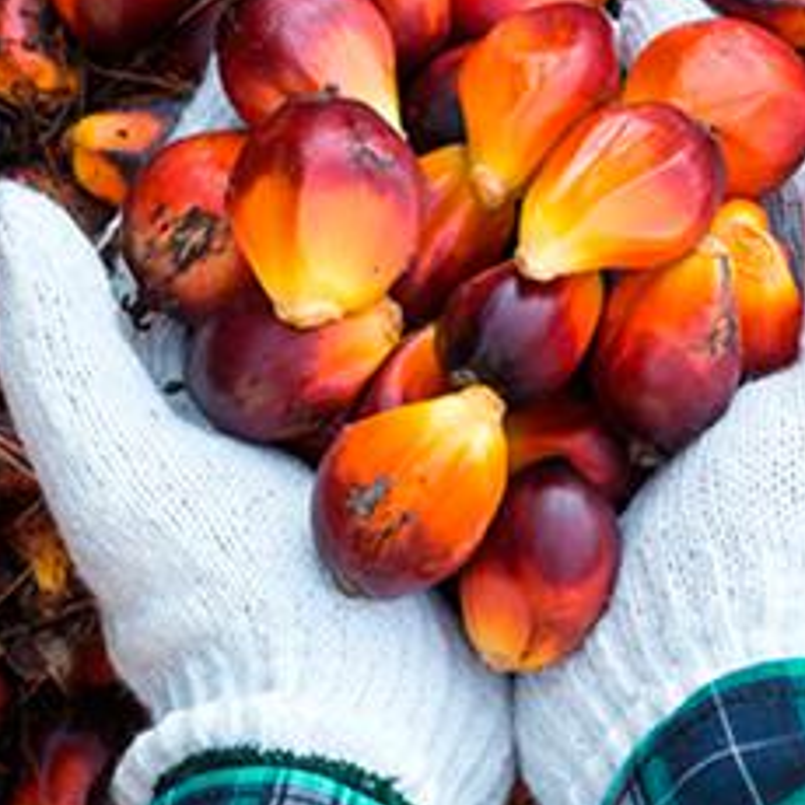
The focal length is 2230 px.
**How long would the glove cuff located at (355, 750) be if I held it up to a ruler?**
7.2 centimeters

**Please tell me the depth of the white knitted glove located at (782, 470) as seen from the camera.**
44.6 centimeters

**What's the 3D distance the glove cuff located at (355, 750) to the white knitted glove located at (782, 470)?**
10.1 centimeters

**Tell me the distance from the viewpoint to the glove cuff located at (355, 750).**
42.5 centimeters

